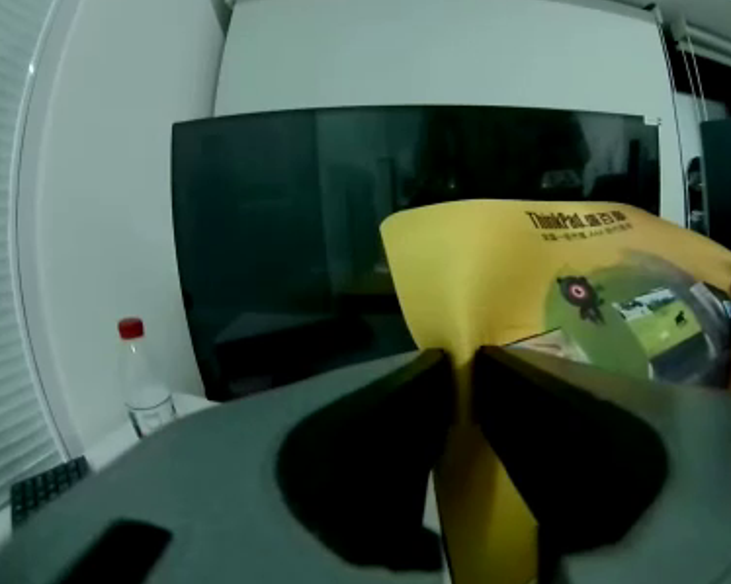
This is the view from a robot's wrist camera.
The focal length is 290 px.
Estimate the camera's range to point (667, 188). roughly 475 mm
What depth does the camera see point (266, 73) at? roughly 586 mm
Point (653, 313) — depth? roughly 120 mm
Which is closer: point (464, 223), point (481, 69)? point (464, 223)
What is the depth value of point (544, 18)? roughly 425 mm
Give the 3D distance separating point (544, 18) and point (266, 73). roughly 713 mm
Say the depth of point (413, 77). roughly 531 mm
